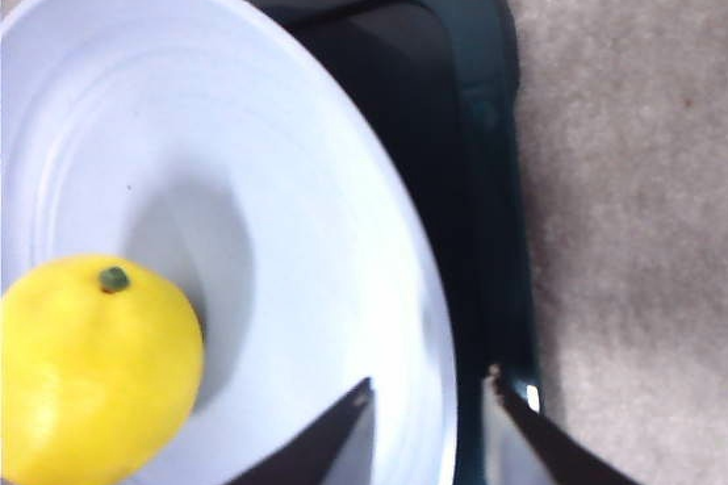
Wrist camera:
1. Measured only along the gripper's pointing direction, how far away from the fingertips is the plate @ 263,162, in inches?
2.0 in.
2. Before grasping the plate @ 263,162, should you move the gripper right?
Nope.
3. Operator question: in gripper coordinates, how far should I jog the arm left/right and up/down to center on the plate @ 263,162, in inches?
Left by 1.7 in and up by 1.8 in.
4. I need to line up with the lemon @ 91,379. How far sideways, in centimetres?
Left by 7.9 cm.
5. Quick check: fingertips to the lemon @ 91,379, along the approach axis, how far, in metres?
0.016 m.
